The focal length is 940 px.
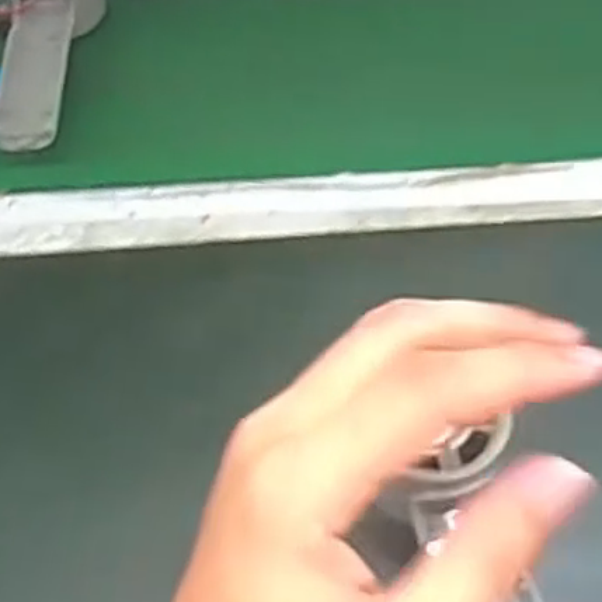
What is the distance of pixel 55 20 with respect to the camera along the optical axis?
516 mm

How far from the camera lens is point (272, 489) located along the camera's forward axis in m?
0.215

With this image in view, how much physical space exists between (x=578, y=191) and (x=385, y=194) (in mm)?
100

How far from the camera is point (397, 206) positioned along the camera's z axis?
0.475m

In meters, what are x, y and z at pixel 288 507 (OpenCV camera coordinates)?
(-0.003, 0.045, 0.214)

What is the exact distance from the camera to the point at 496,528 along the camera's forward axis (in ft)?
0.726

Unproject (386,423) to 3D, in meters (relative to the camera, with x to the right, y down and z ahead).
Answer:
(0.019, 0.027, 0.214)

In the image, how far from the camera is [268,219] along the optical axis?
1.559 ft

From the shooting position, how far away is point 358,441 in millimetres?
213

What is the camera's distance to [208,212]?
0.476 m

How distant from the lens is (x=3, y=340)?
1.421 feet

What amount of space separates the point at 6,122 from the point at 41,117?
0.058 ft

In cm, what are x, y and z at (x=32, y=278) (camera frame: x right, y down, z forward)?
(-12.3, -1.2, 43.8)

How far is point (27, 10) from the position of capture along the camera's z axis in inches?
20.49

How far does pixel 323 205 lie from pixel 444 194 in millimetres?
63
